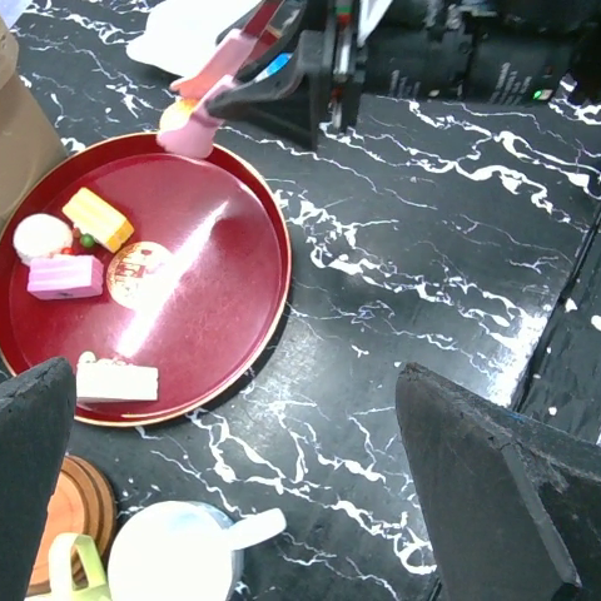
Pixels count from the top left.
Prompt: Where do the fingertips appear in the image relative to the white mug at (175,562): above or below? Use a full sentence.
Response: In the image, the fingertips are above the white mug at (175,562).

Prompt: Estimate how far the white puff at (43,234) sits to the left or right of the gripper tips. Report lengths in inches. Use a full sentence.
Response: The TCP must translate sideways to align with the white puff at (43,234), by 7.7 inches to the left.

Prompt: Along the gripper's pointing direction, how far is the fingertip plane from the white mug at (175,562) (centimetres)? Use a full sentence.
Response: Along where the gripper points, the separation between its tips and the white mug at (175,562) is 1.9 centimetres.

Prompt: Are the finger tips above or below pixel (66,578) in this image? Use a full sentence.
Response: In the image, the finger tips are above pixel (66,578).

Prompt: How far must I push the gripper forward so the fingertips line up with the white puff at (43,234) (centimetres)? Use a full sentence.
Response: The forward distance from the fingertips along the approach axis to the white puff at (43,234) is 31.8 centimetres.

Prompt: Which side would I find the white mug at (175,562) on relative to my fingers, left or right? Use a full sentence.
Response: Aligning the TCP with the white mug at (175,562) requires a shift to the left.

